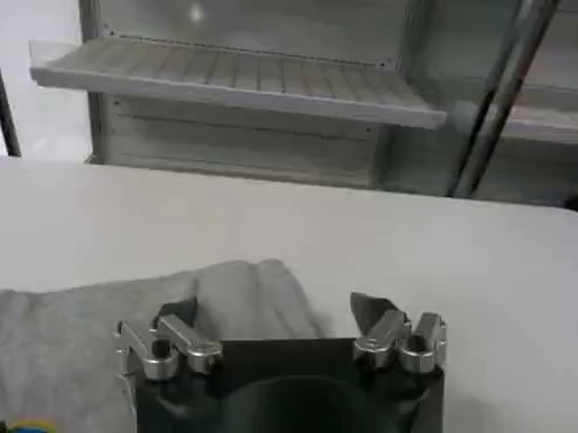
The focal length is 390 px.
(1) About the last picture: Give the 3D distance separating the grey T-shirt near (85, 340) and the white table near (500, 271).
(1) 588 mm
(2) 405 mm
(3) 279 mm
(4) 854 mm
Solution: (3)
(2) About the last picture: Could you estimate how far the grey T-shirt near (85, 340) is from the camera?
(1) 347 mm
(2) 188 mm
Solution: (2)
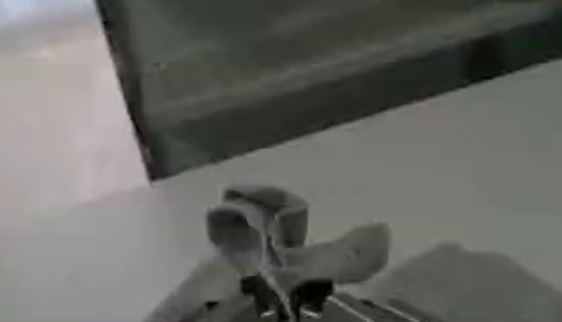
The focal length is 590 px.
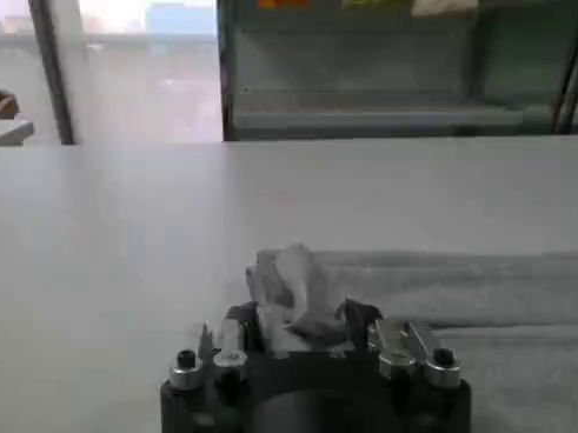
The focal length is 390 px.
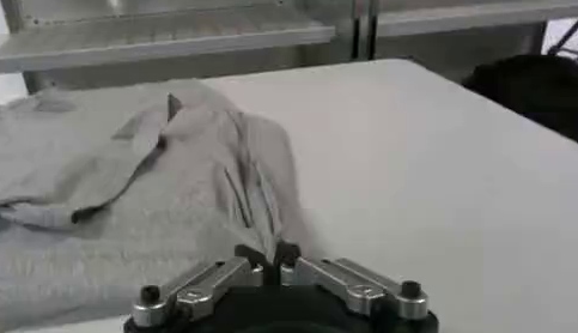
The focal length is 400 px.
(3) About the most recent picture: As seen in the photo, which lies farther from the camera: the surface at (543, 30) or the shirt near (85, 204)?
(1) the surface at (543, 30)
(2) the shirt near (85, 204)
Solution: (1)
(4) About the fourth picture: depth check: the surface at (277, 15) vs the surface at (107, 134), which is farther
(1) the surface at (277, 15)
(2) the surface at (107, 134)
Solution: (1)
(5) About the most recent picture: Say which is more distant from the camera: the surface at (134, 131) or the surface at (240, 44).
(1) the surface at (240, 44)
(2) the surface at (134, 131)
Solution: (1)
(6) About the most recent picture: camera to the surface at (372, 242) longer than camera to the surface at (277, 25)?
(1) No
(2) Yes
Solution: (1)
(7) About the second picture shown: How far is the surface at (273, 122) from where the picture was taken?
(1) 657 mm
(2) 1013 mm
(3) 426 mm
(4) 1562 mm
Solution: (4)
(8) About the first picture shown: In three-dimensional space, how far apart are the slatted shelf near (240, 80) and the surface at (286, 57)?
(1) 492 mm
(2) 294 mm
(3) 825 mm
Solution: (2)
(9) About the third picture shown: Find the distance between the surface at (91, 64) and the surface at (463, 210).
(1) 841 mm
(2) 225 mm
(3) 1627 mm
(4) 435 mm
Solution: (3)
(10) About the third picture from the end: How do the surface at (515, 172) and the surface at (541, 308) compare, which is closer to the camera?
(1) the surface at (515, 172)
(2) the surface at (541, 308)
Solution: (2)
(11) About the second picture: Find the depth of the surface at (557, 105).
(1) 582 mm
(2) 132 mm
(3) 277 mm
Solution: (1)
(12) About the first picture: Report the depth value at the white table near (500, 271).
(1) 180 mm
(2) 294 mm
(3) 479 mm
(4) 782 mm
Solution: (2)
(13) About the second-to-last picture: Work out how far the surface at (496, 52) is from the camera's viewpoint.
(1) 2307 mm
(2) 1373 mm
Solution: (2)
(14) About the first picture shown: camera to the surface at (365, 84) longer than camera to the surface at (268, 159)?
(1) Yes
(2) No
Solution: (2)
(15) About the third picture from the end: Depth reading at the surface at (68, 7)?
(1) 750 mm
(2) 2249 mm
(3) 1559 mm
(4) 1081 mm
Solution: (3)
